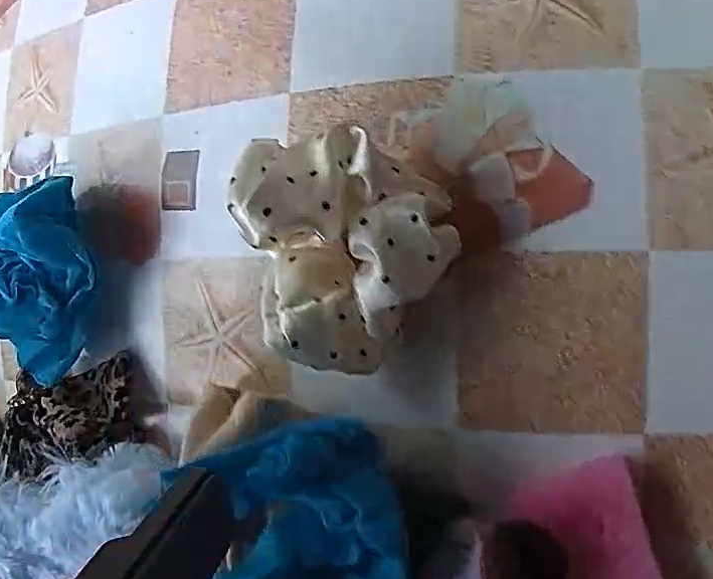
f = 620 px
Figure out the depth difference between the spot at pixel (168, 57) and the closer spot at pixel (300, 297) -> 6.6 cm.
Depth-wise, which is further back, the spot at pixel (186, 487) or the spot at pixel (96, 502)? -> The spot at pixel (96, 502).
Tell me the distance from the viewpoint to the spot at pixel (692, 339). -> 18.2 cm.
Tell me the distance between the spot at pixel (186, 487) and the spot at pixel (429, 26). -> 17.9 cm.
In this picture, how far from the camera is the spot at pixel (352, 31)? -> 22.6 cm.
